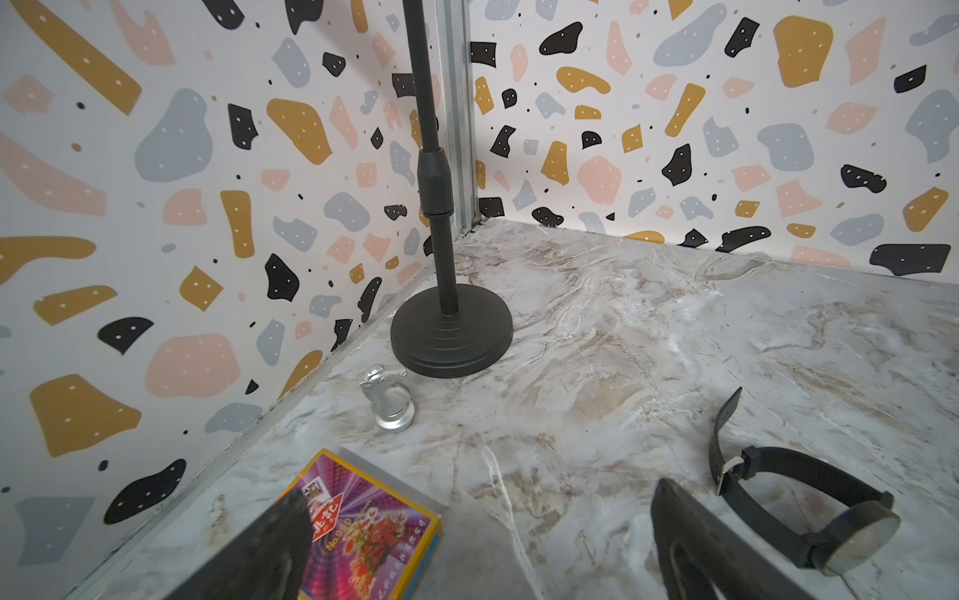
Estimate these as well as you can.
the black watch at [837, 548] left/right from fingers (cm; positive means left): -16.6
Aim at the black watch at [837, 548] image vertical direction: down
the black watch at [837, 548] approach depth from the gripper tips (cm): 2.9
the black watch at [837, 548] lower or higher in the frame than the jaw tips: lower
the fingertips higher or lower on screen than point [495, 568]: higher
